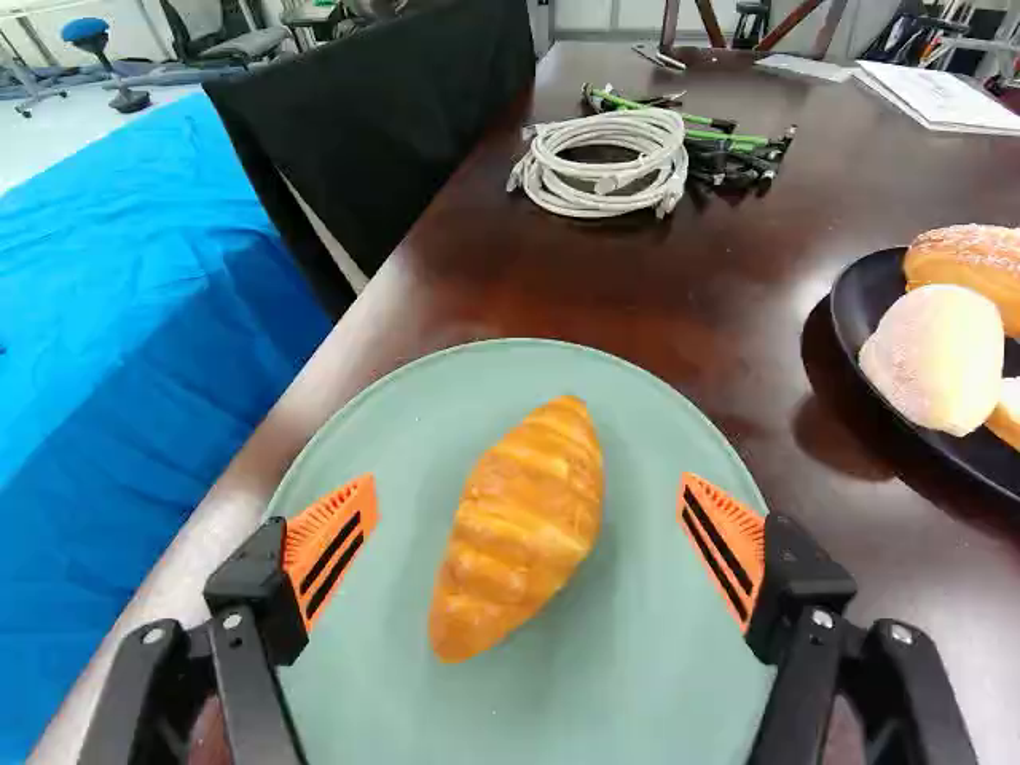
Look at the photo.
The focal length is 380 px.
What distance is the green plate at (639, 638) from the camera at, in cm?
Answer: Looks like 17.0 cm.
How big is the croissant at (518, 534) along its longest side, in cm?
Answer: I'd say 13.1 cm.
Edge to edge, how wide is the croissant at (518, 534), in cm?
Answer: Roughly 6.3 cm.
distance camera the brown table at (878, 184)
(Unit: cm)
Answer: Roughly 42.1 cm from the viewpoint.
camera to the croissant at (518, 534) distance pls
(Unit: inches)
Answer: That's 6.4 in.
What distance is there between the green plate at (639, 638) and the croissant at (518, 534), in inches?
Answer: roughly 2.9 in
